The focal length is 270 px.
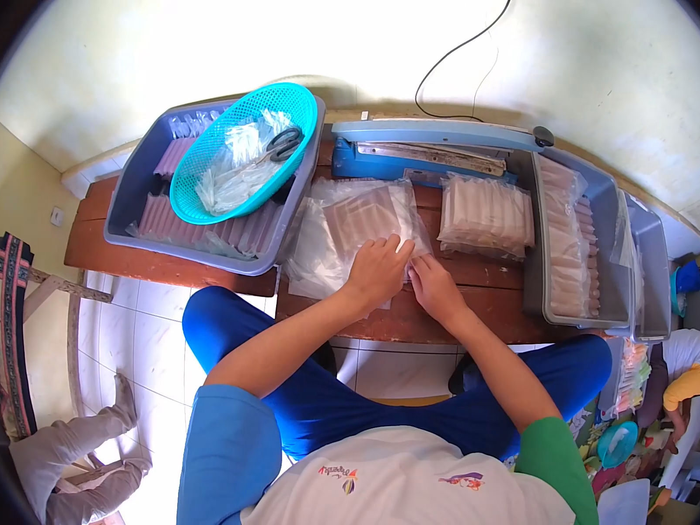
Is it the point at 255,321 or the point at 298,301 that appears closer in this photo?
the point at 255,321

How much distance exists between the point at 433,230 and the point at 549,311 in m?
0.285

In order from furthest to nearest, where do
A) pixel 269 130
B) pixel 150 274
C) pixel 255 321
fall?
pixel 150 274, pixel 269 130, pixel 255 321

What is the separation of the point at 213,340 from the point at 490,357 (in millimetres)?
422

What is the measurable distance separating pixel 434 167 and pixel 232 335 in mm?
477

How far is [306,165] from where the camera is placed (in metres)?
0.405

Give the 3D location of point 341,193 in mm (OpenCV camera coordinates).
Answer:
(-18, -143, 547)

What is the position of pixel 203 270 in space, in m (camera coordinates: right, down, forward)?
(-0.321, 0.015, 0.526)

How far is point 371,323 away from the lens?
1.625ft

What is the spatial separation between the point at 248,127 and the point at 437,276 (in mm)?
458

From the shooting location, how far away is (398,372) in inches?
29.55

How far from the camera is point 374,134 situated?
459 millimetres

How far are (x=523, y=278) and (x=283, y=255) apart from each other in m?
0.510

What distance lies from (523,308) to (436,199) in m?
0.300

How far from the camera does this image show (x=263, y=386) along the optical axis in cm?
32.4

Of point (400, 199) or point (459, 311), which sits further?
point (400, 199)

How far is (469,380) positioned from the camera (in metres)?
0.625

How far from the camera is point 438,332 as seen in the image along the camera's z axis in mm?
489

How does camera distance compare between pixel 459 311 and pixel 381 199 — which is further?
pixel 381 199

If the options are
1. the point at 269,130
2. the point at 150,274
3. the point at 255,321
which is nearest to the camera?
the point at 255,321

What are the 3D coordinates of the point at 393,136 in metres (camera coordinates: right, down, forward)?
(0.078, -0.234, 0.456)

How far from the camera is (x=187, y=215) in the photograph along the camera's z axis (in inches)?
15.38

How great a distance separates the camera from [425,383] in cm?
72.9
